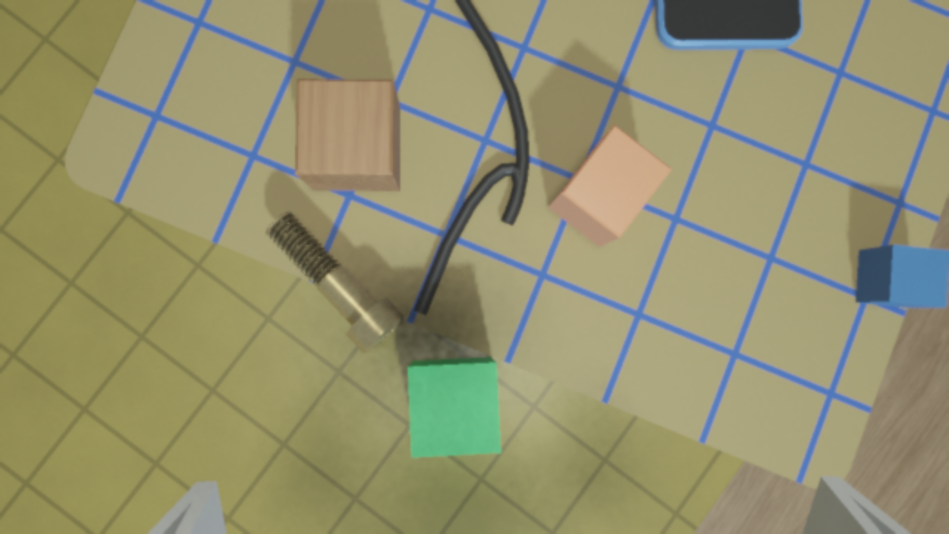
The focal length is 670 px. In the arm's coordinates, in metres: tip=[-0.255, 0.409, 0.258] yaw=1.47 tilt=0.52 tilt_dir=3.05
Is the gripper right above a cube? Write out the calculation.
Cube: at (454, 407)
Where the gripper would land: (480, 390)
Error right in the picture ≈ -0.010 m
Error up in the picture ≈ -0.007 m
Picture right, in the arm's axes = (cos(yaw), sin(yaw)) = (cos(1.47), sin(1.47)) = (0.101, 0.995)
Picture up, in the arm's axes = (-sin(yaw), cos(yaw)) = (-0.995, 0.101)
Move = error right × picture right + error up × picture up = -0.010 × (0.101, 0.995) + (-0.007) × (-0.995, 0.101) = (0.006, -0.011) m
Target = tip + move = (-0.255, 0.409) + (0.006, -0.011) = (-0.249, 0.398) m
Distance to move = √(0.006² + (-0.011)²) = 0.013 m
Lined up (within 0.02 m)? 0.013 < 0.02, so yes
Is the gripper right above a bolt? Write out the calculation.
Bolt: at (335, 284)
Where the gripper would land: (480, 390)
Error right in the picture ≈ -0.063 m
Error up in the picture ≈ 0.045 m
Picture right, in the arm's axes = (cos(yaw), sin(yaw)) = (cos(1.47), sin(1.47)) = (0.101, 0.995)
Picture up, in the arm's axes = (-sin(yaw), cos(yaw)) = (-0.995, 0.101)
Move = error right × picture right + error up × picture up = -0.063 × (0.101, 0.995) + 0.045 × (-0.995, 0.101) = (-0.051, -0.058) m
Target = tip + move = (-0.255, 0.409) + (-0.051, -0.058) = (-0.306, 0.351) m
Distance to move = √((-0.051)² + (-0.058)²) = 0.077 m
Lined up (within 0.02 m)? 0.077 ≥ 0.02, so no
